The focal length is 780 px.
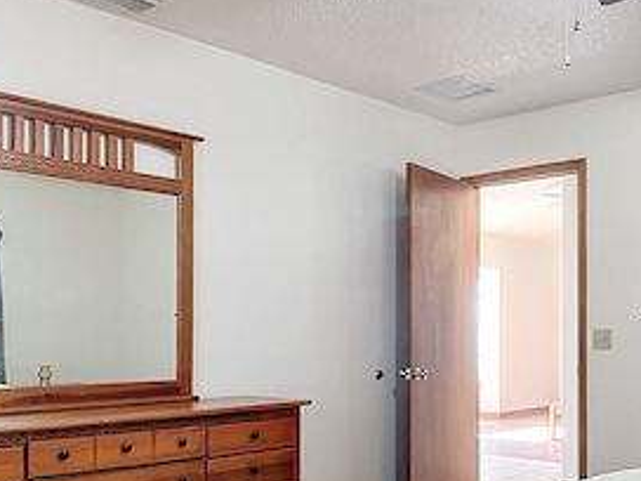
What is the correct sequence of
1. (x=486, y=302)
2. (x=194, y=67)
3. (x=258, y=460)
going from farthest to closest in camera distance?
(x=486, y=302)
(x=194, y=67)
(x=258, y=460)

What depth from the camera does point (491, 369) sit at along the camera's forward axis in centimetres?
1011

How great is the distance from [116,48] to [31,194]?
2.44 feet

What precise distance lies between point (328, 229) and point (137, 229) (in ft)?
3.55

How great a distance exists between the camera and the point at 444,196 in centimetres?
460

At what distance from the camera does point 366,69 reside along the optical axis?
4.07m

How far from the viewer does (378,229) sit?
4529mm

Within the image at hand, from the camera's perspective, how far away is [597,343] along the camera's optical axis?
4.12 metres

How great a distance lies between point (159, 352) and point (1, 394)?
65 cm

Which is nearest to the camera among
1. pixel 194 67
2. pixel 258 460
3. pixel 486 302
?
pixel 258 460

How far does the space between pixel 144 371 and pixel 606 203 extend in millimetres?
2539

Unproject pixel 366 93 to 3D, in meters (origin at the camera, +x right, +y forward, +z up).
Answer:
(0.28, 4.48, 0.81)

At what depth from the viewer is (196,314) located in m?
3.72

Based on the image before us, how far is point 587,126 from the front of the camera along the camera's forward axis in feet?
14.2

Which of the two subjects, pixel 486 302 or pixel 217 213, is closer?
pixel 217 213

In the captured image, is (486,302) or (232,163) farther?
(486,302)

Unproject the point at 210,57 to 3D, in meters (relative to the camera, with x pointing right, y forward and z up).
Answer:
(-0.48, 3.91, 0.84)

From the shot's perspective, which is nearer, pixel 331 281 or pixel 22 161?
pixel 22 161

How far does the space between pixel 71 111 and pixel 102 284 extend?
698 millimetres

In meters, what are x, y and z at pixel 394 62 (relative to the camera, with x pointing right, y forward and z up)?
(0.38, 3.93, 0.86)

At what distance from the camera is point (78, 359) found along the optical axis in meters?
3.36

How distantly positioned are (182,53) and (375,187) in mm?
1299

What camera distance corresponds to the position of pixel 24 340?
323 cm
